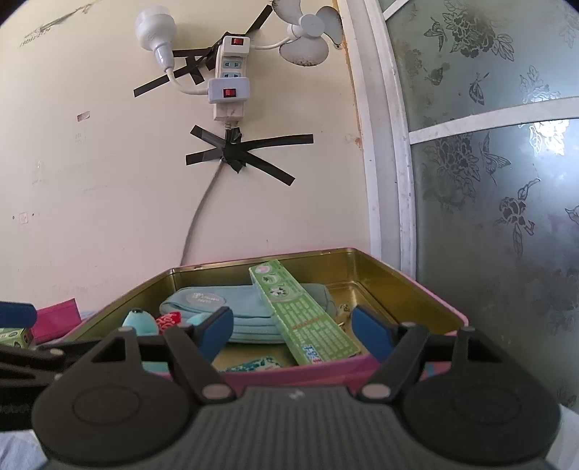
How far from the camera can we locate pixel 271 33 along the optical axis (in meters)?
0.422

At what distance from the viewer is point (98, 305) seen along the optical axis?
0.426m

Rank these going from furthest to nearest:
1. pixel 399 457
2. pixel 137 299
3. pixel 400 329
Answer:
1. pixel 137 299
2. pixel 400 329
3. pixel 399 457

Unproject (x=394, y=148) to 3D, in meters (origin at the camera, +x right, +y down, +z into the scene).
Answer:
(0.187, -0.194, 0.469)

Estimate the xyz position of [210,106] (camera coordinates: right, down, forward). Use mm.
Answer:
(-157, -260, 425)

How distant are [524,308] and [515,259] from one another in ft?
0.214

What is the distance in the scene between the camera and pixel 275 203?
485mm

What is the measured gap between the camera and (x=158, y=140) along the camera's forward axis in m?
0.413

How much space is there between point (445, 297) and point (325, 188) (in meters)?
0.297

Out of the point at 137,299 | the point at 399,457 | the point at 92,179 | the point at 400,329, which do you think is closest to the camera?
the point at 399,457

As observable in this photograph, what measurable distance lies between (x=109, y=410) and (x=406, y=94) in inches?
21.52

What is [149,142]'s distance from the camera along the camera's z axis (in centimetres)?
40.9

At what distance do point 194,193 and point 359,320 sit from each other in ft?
1.330

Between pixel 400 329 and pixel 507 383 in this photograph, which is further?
pixel 400 329

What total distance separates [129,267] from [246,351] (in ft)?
1.032

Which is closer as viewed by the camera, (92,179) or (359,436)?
(359,436)

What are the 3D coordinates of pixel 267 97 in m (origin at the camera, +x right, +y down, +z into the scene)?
(-0.054, -0.285, 0.448)

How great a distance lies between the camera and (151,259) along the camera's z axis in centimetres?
44.4

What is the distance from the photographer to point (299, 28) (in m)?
0.290

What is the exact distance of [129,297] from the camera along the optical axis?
27.7 cm

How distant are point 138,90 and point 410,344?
0.564 meters

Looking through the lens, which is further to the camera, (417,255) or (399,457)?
(417,255)

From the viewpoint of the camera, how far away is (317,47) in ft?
1.022
